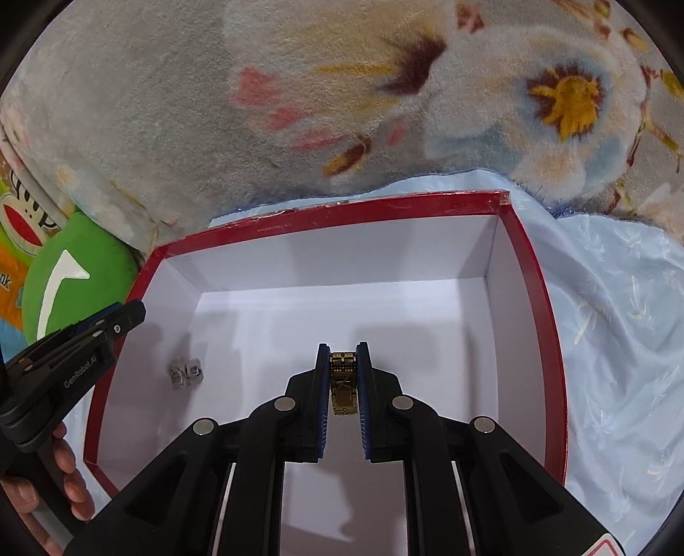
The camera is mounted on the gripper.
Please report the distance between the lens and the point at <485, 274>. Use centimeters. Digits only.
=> 19.5
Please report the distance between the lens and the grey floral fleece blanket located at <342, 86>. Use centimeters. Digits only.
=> 14.7
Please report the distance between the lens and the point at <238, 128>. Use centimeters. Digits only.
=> 18.7
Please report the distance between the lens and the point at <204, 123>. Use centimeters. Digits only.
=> 18.0
